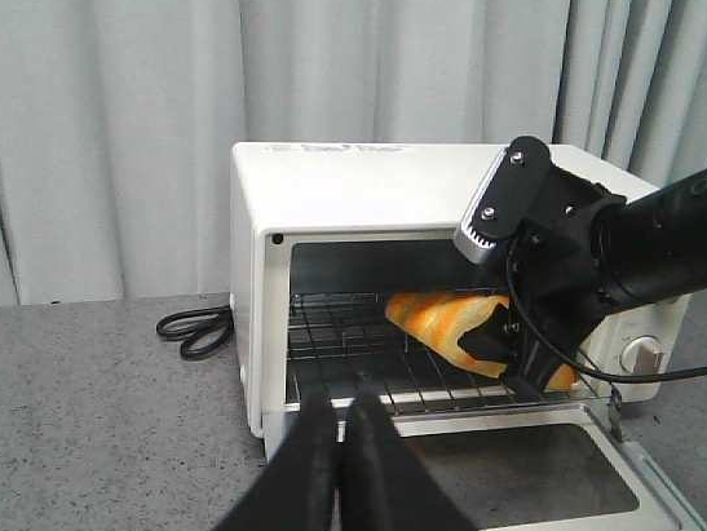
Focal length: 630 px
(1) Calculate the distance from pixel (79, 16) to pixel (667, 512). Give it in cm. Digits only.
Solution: 63.0
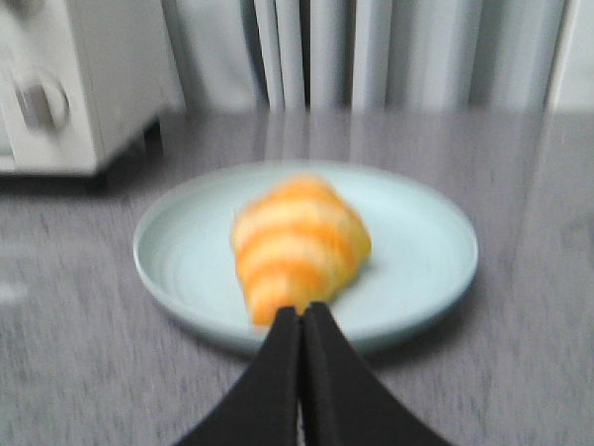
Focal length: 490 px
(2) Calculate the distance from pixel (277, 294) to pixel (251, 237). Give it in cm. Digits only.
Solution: 4.2
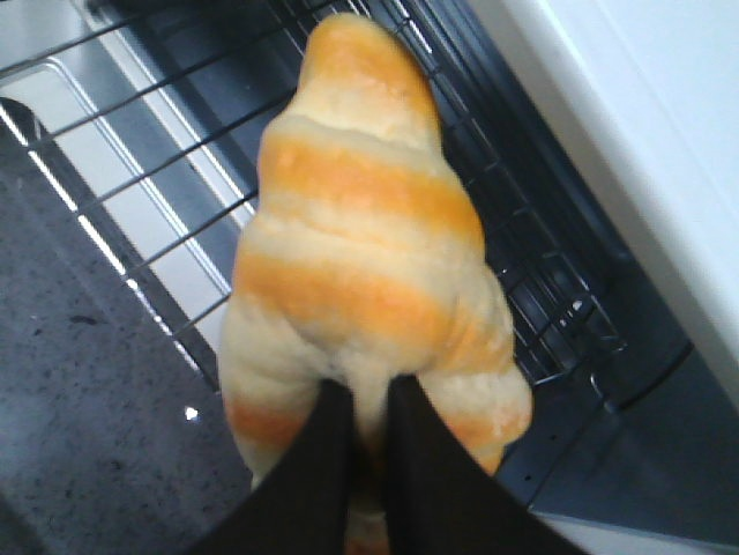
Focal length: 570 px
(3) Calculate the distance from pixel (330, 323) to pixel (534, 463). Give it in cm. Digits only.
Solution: 16.9
